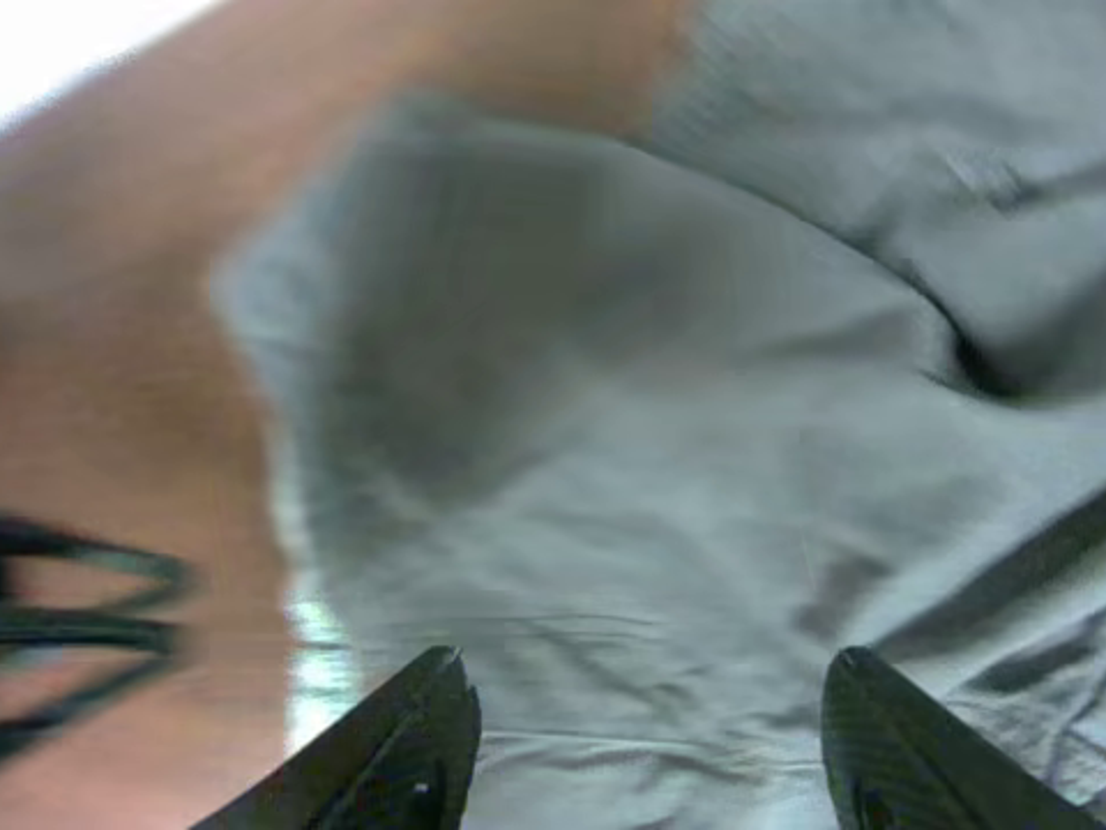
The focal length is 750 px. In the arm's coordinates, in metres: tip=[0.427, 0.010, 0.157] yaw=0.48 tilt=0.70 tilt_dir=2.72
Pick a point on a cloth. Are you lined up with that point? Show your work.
Cloth: at (885, 365)
Going straight down, the gripper lands at: (886, 568)
Offset right in the picture ≈ 0.002 m
Offset up in the picture ≈ 0.065 m
Picture right, in the arm's axes = (cos(yaw), sin(yaw)) = (cos(0.48), sin(0.48)) = (0.887, 0.462)
Picture up, in the arm's axes = (-sin(yaw), cos(yaw)) = (-0.462, 0.887)
Move = offset right × picture right + offset up × picture up = 0.002 × (0.887, 0.462) + 0.065 × (-0.462, 0.887) = (-0.028, 0.059) m
New position = tip + move = (0.427, 0.010) + (-0.028, 0.059) = (0.399, 0.069) m
Length of the move = √((-0.028)² + 0.059²) = 0.065 m
Lined up (within 0.02 m)? 0.065 ≥ 0.02, so no
